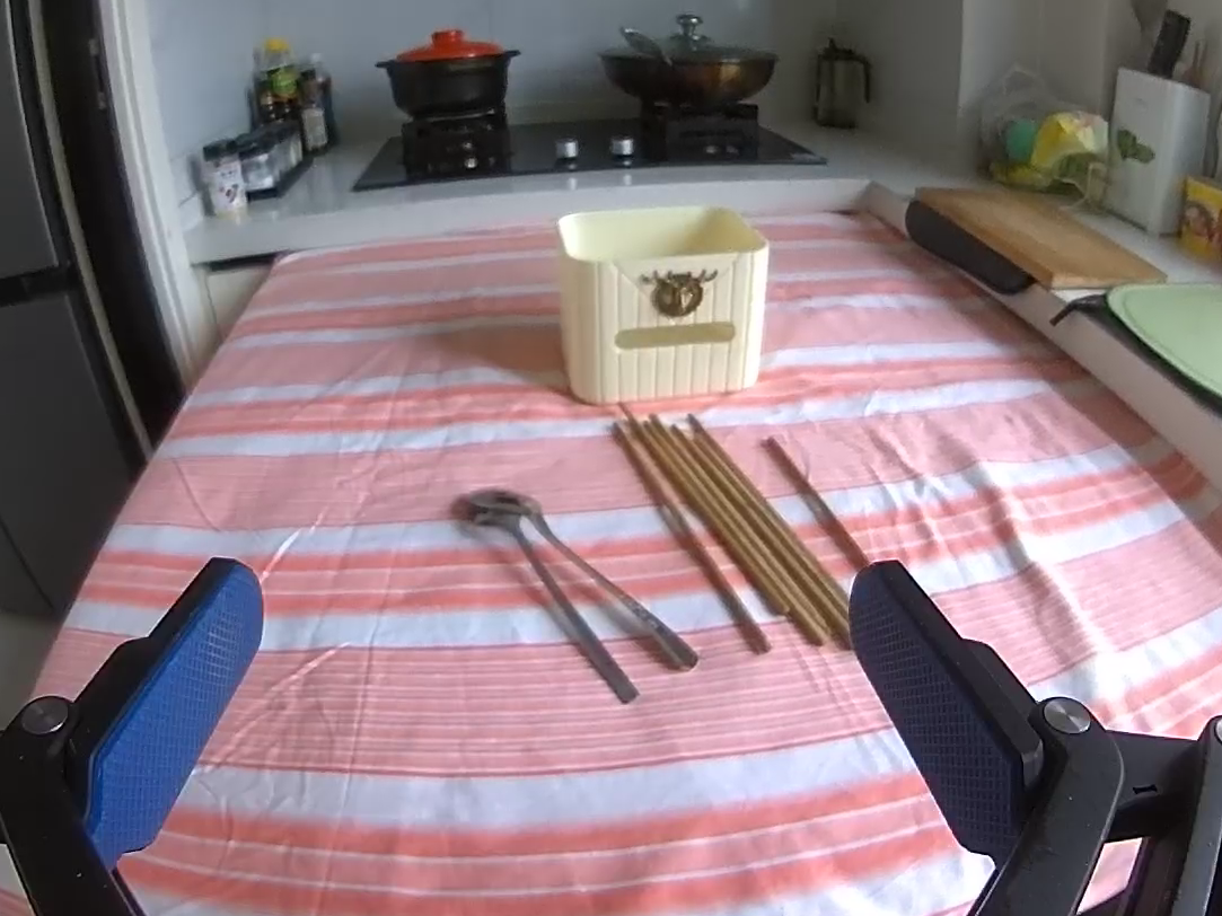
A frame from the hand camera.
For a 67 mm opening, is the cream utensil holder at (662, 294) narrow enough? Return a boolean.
False
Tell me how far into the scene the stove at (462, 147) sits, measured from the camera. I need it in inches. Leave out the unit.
44.4
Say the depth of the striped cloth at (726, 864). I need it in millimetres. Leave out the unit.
235
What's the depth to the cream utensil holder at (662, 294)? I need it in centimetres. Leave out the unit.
52.1
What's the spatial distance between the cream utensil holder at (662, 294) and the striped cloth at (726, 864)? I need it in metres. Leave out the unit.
0.390
